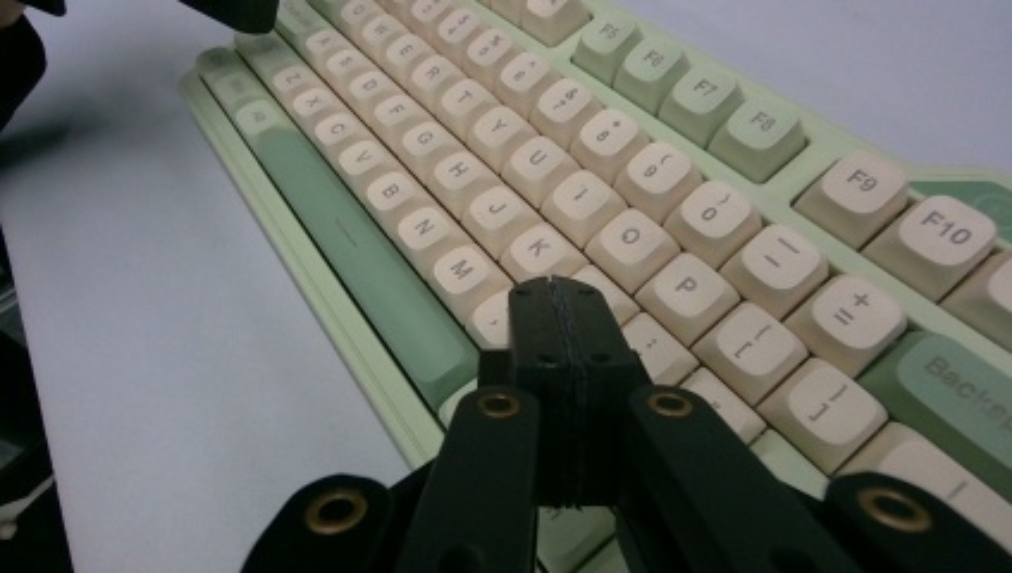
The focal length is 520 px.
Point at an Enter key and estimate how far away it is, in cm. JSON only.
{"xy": [939, 387], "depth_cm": 10.0}
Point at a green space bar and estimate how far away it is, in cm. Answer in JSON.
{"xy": [433, 352], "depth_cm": 12.9}
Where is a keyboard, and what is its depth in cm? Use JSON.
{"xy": [469, 146], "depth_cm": 16.5}
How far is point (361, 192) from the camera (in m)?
0.161
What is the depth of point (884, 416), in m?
0.103
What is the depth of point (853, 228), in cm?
12.0
